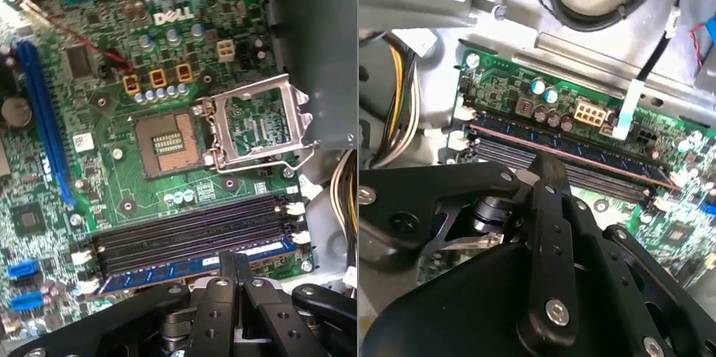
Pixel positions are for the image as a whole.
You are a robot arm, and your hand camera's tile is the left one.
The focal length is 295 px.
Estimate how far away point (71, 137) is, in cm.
20.4
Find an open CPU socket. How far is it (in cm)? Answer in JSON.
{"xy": [169, 144], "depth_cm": 20.6}
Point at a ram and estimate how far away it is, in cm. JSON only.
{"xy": [190, 271], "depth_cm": 18.9}
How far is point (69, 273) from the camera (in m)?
0.214
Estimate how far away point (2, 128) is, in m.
0.199
